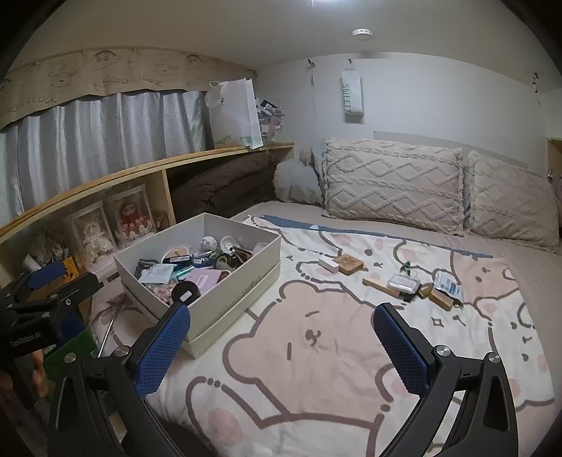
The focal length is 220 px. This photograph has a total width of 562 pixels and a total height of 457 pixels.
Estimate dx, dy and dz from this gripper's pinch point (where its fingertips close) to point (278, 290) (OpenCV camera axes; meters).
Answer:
(-0.011, 0.076, 0.366)

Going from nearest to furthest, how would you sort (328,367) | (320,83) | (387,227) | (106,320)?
(328,367) → (106,320) → (387,227) → (320,83)

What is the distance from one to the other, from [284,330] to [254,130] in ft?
3.148

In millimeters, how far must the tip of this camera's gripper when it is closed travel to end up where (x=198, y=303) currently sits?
219

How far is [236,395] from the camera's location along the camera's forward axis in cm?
25.2

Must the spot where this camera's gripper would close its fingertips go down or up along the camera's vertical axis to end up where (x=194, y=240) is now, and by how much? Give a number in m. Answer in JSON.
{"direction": "up", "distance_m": 0.040}

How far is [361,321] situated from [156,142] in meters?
1.121

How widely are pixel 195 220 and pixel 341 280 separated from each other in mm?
425

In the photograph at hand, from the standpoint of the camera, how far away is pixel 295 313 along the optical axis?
0.418m

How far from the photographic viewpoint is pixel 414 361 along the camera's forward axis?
0.211ft

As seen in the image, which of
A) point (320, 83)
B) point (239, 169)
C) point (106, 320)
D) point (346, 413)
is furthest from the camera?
point (320, 83)

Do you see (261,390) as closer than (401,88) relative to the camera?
Yes

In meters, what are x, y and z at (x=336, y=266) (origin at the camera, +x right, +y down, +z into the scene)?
(0.137, 0.064, 0.546)

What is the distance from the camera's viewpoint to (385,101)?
1.009 m

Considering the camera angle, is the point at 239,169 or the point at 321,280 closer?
the point at 321,280

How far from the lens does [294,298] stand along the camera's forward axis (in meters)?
0.461

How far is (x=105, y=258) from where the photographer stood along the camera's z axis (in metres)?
0.554

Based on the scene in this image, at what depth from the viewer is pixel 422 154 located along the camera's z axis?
0.747 meters

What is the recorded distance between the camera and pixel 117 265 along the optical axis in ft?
1.214

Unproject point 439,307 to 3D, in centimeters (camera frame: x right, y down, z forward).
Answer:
(34.4, 14.3, 37.1)

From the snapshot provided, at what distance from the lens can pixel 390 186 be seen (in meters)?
0.820

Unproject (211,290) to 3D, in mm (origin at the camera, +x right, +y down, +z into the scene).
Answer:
(-112, 75, 322)

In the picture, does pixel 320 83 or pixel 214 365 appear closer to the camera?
pixel 214 365

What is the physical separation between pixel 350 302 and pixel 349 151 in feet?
2.338

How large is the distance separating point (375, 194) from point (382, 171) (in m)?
0.107

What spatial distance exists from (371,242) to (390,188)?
1.178 ft

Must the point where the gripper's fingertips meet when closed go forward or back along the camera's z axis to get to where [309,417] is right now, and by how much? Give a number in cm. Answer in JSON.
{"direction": "forward", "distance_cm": 8.8}
